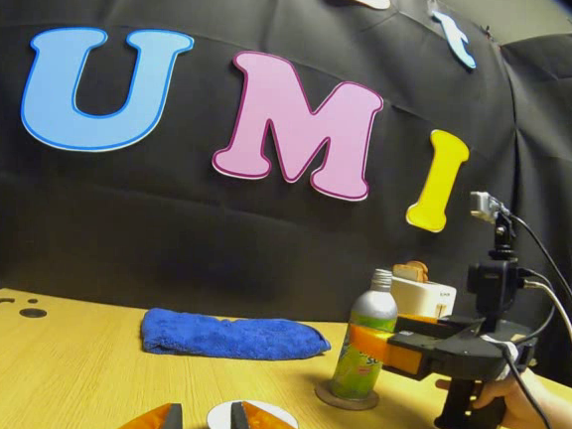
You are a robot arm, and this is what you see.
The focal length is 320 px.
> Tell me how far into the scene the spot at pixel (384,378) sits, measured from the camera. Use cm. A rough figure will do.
45
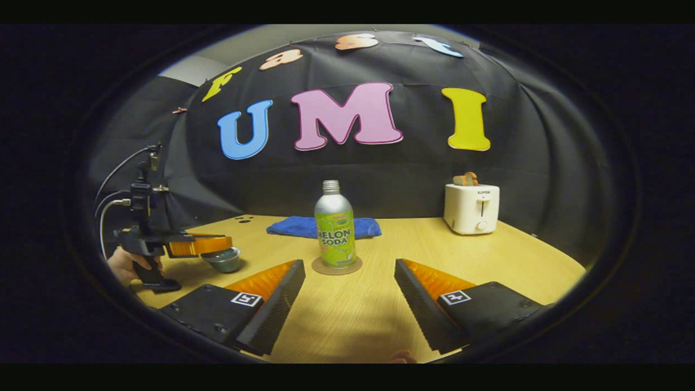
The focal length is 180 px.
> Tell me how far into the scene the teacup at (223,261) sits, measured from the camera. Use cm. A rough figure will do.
25
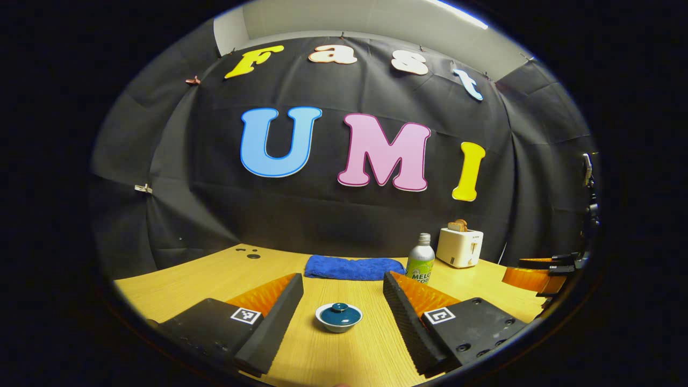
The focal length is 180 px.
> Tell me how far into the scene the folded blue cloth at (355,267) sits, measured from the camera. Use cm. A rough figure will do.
53
